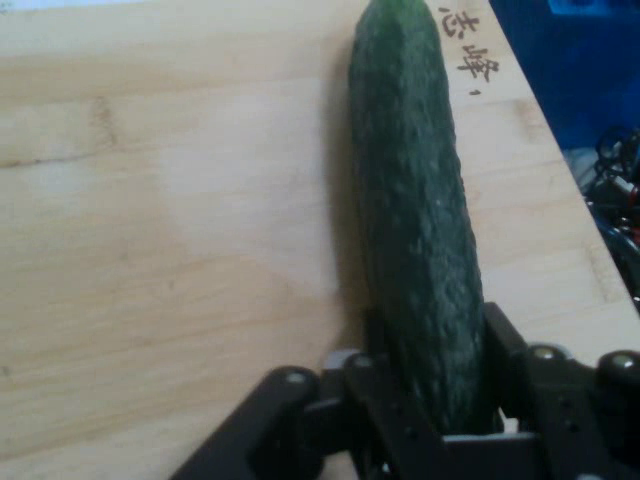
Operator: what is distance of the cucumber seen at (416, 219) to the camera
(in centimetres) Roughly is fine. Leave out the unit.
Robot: 18
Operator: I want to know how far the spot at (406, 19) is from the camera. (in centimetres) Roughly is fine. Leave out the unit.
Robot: 21
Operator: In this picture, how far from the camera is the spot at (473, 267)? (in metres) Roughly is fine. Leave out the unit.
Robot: 0.18
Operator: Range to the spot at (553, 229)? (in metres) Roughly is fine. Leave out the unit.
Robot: 0.24
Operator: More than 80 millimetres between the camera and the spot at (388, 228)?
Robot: Yes
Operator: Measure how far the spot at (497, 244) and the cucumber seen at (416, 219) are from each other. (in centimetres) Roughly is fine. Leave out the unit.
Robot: 7
